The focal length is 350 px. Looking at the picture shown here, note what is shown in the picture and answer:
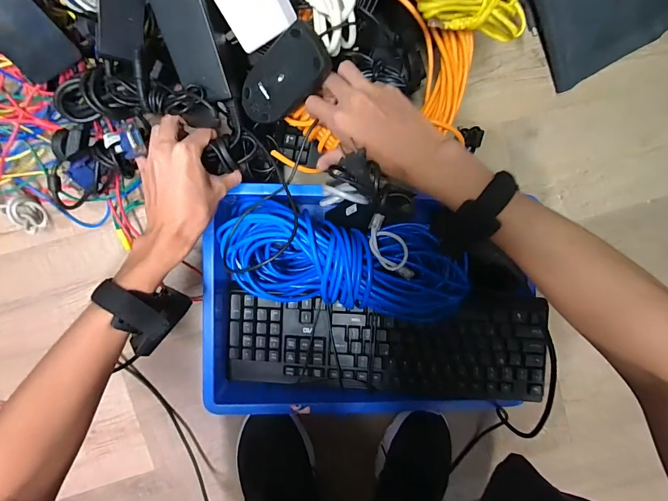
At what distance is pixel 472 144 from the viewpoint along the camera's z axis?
0.520 metres

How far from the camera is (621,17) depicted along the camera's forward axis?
1.715 feet

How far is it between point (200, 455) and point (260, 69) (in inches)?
21.01

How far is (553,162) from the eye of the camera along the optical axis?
1.822 ft

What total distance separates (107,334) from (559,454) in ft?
2.212

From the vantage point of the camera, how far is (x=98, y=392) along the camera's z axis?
1.016ft

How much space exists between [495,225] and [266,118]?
0.257m

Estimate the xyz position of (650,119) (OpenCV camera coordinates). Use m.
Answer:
(0.505, -0.209, 0.565)

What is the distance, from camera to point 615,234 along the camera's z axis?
0.586 m

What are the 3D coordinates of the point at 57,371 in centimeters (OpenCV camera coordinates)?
(-22.3, 9.7, 28.5)

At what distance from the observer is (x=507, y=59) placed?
1.735ft

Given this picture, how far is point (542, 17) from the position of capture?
504 millimetres

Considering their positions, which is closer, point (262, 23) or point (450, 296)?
point (262, 23)

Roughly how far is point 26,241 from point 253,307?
1.042ft

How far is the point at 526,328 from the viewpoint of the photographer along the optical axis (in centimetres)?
45.9

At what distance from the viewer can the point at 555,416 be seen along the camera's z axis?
58.8 centimetres

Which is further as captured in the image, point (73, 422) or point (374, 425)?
point (374, 425)

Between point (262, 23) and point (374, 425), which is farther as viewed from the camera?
point (374, 425)

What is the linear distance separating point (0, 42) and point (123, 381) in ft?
1.400

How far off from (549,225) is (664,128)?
0.486 meters

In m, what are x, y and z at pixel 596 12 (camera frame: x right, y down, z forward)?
(0.375, -0.341, 0.507)

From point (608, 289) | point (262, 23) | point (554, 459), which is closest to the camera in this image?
point (608, 289)

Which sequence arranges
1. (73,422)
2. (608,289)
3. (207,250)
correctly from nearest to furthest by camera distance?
(608,289) → (73,422) → (207,250)
